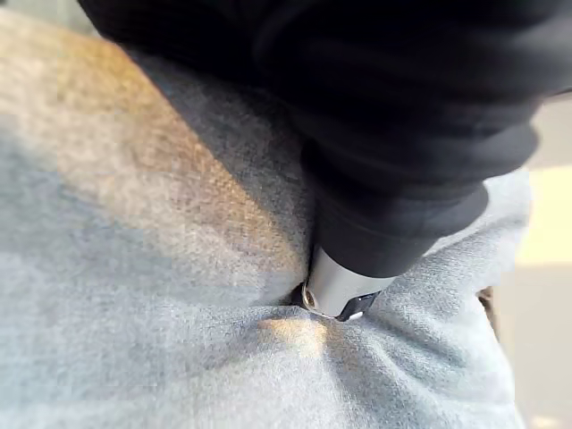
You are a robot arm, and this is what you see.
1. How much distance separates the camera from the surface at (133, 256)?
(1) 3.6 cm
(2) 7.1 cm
(2) 7.1 cm
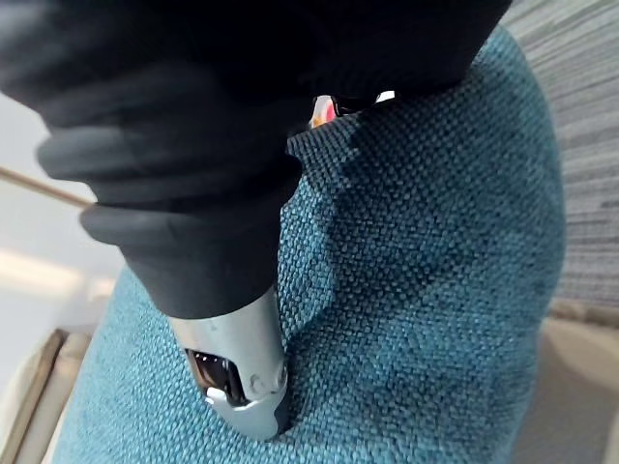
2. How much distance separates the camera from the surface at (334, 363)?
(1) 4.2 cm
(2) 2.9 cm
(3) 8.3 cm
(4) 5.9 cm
(3) 8.3 cm
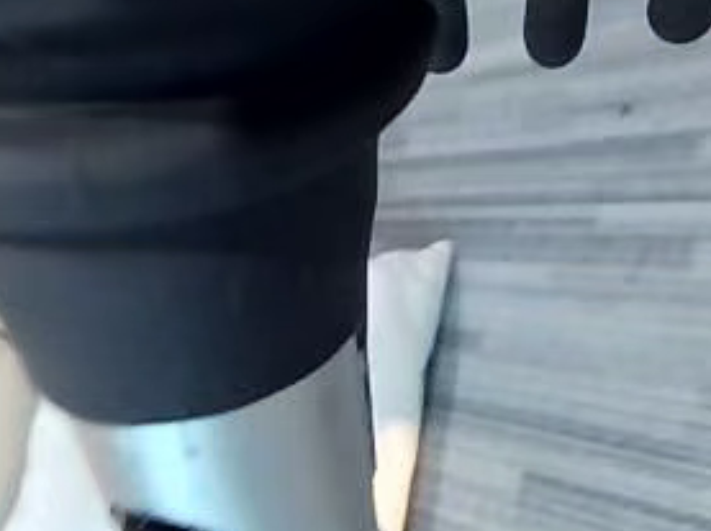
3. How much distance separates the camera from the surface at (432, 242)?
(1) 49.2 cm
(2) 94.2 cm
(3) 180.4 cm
(2) 94.2 cm
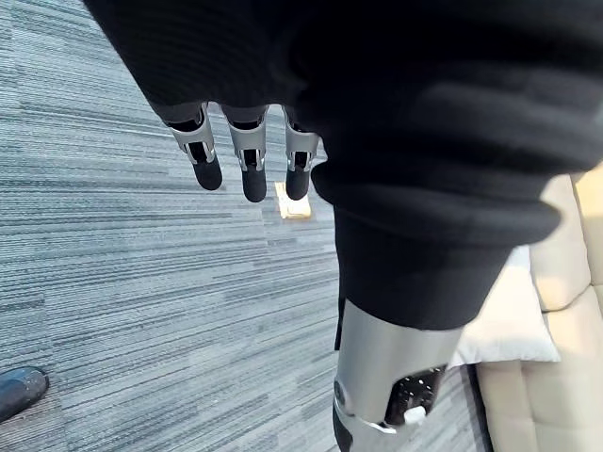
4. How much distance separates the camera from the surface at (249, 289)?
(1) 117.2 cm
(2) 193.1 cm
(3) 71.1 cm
(3) 71.1 cm
